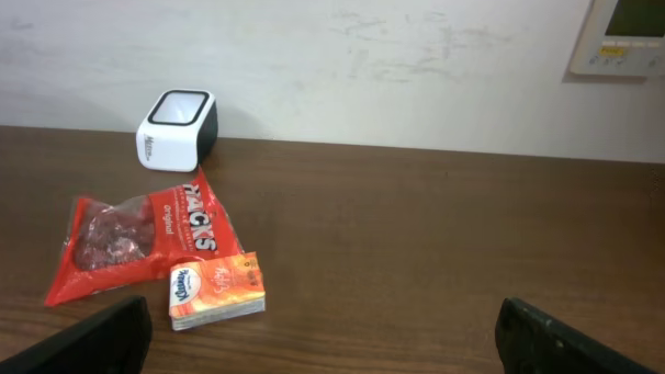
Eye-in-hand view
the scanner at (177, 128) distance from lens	49.7 centimeters
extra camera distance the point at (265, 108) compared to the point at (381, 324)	31.1 centimeters
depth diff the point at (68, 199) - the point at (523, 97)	-14.9 centimeters
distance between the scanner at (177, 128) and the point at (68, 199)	16.3 centimeters
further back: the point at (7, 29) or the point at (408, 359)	the point at (7, 29)
